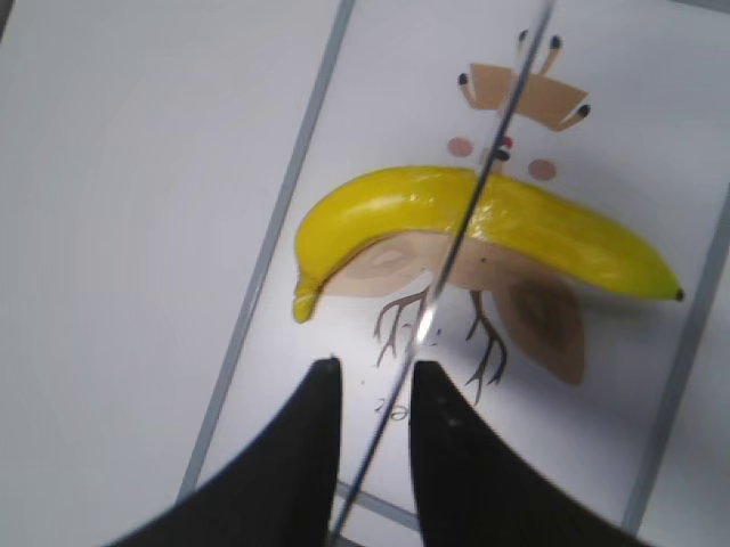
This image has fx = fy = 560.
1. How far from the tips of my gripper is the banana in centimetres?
15.8
